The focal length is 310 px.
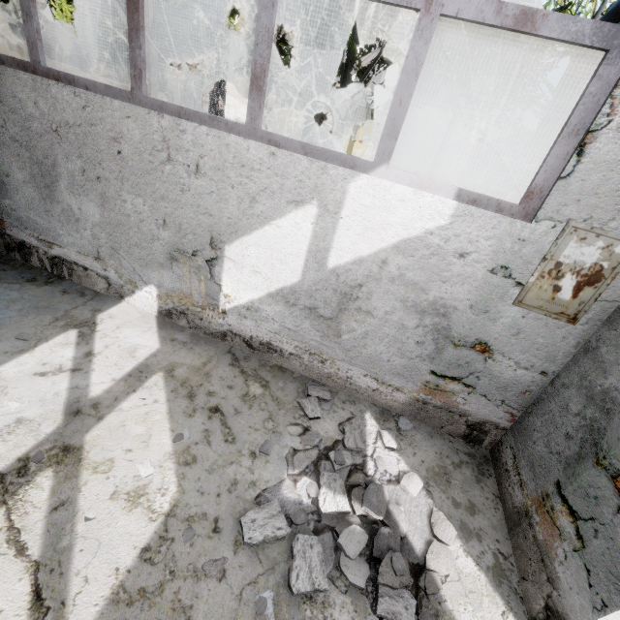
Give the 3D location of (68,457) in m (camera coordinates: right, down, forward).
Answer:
(-2.10, 1.28, 2.69)

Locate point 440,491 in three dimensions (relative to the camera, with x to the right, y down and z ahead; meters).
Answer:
(1.36, 1.90, 3.24)

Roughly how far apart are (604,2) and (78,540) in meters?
11.2

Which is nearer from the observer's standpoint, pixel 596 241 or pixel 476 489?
pixel 596 241

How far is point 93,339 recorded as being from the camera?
153 inches

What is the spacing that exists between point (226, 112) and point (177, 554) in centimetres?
2891

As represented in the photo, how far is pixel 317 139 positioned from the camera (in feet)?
133

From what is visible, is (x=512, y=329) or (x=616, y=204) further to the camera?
(x=512, y=329)

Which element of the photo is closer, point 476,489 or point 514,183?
point 476,489

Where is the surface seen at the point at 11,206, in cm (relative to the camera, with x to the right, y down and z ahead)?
(-427, -147, 443)

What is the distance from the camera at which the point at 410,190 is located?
2830 millimetres

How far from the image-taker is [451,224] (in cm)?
286

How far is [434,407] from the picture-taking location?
3.82 meters

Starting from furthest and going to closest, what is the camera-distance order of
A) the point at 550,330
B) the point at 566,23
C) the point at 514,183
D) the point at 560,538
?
1. the point at 514,183
2. the point at 550,330
3. the point at 560,538
4. the point at 566,23

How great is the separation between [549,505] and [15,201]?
719 centimetres

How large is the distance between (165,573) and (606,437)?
11.3 feet

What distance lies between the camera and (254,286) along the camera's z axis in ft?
12.5

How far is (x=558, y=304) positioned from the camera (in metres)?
2.88

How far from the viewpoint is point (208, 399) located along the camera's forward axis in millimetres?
3529

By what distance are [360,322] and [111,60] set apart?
20.9 meters

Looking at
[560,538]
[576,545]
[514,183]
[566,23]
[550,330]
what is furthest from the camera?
[514,183]

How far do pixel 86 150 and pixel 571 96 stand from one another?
5.68 meters

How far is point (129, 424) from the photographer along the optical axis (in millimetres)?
3064
